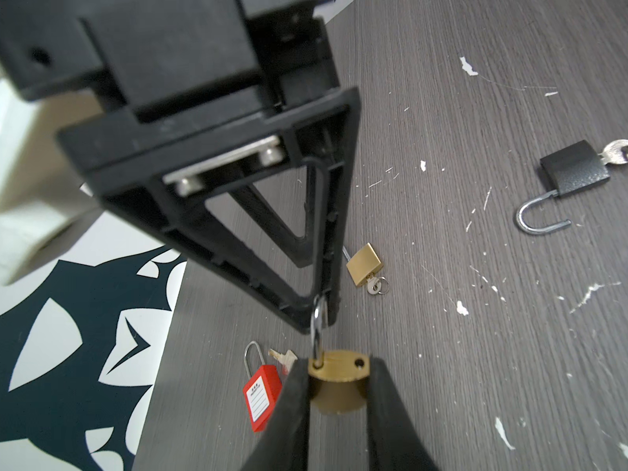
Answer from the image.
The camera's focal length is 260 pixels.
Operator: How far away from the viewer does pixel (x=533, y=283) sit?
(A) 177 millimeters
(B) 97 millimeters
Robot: (A)
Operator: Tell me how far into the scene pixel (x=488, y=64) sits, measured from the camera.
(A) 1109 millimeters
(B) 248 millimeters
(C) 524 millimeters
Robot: (B)
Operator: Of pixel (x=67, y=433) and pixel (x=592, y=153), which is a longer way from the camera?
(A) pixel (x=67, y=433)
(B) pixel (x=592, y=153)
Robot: (A)
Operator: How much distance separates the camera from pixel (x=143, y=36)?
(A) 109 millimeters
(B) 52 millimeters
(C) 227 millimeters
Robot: (B)
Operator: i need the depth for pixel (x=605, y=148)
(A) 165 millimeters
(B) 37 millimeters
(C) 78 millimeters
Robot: (A)
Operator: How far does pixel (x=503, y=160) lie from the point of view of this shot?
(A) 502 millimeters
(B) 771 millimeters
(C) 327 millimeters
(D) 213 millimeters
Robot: (D)
